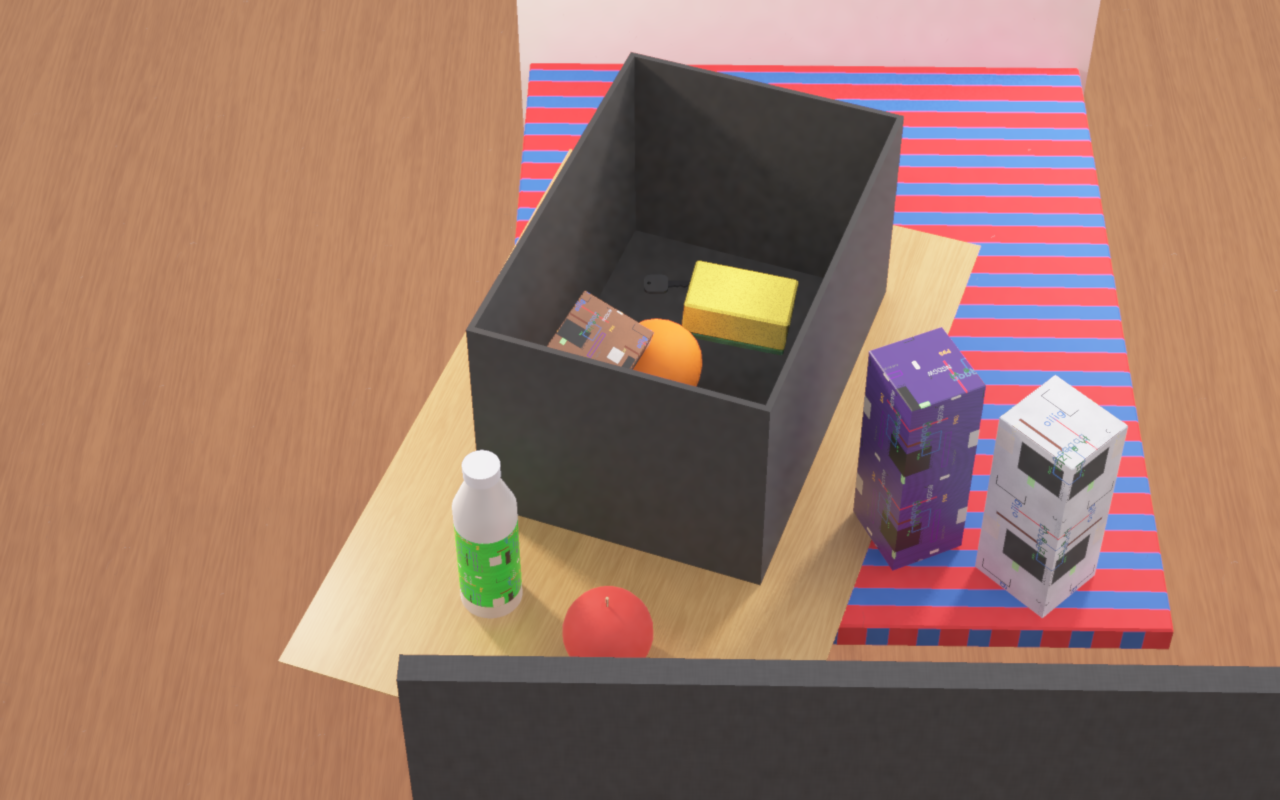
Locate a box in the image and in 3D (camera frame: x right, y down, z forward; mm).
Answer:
(917, 447), at (225, 38, 1874)

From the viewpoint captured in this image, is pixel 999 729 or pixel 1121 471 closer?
pixel 999 729

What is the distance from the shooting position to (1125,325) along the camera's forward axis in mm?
3217

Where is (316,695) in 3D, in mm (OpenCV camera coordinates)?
(-391, 357, 2798)

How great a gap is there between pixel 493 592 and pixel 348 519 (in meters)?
1.087

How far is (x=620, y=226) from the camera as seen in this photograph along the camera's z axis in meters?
2.217

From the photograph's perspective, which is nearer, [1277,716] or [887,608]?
[1277,716]

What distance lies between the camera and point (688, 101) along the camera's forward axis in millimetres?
2128

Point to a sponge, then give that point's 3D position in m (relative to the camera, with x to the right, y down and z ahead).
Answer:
(739, 307), at (0.087, -0.081, 2.024)

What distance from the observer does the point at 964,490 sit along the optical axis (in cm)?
194.6

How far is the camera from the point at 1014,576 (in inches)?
76.85

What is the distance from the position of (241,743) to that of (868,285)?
3.506 feet

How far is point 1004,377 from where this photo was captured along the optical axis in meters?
2.143

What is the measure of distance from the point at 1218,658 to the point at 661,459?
1185 mm

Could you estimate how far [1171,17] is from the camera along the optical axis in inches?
144.94

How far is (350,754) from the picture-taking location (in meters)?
2.740

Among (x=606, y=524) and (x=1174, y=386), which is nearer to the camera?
(x=606, y=524)

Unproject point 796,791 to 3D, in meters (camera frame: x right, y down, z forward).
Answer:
(0.102, 0.256, 1.513)

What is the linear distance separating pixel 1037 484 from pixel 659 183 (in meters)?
0.542
